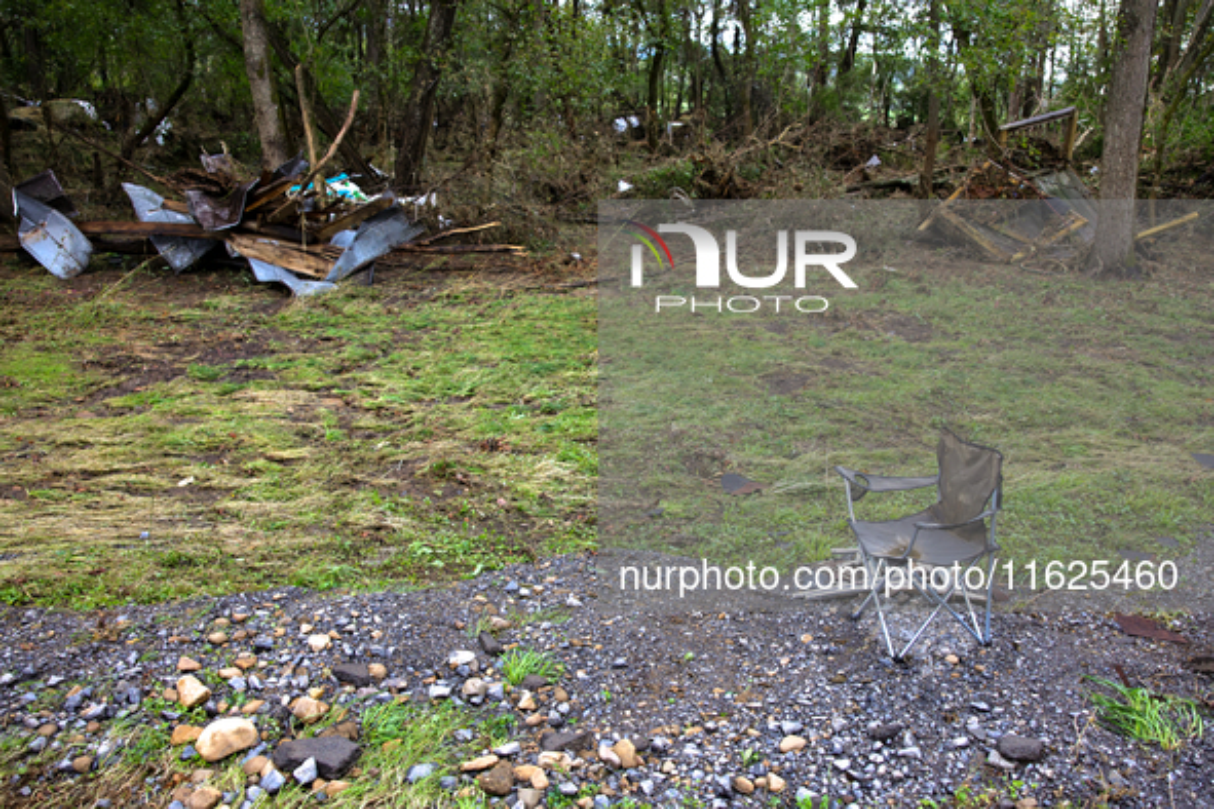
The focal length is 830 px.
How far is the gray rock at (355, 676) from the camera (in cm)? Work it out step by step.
Endpoints: (332, 674), (370, 675)
Real span ≈ 13.7 cm
Span in pixels = sqrt((370 - 332)^2 + (675 - 674)^2) = 38 px
Distance from the camera = focal length * real span / span in pixels = 830 * 13.7 / 38 = 299.2 cm
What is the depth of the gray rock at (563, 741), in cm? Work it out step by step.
Endpoints: (540, 743), (592, 740)
Real span ≈ 16.8 cm
Span in pixels = sqrt((592 - 540)^2 + (743 - 740)^2) = 52 px
Distance from the camera = focal length * real span / span in pixels = 830 * 16.8 / 52 = 268.2 cm
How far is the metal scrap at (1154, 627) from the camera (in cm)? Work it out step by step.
Endpoints: (1119, 625), (1185, 637)
Real span ≈ 26.4 cm
Span in pixels = sqrt((1185 - 1119)^2 + (637 - 625)^2) = 67 px
Distance from the camera = focal length * real span / span in pixels = 830 * 26.4 / 67 = 327.0 cm
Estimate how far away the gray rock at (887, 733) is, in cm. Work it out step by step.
Endpoints: (867, 731), (902, 731)
Real span ≈ 11.5 cm
Span in pixels = 902 - 867 = 35 px
Distance from the camera = focal length * real span / span in pixels = 830 * 11.5 / 35 = 272.7 cm
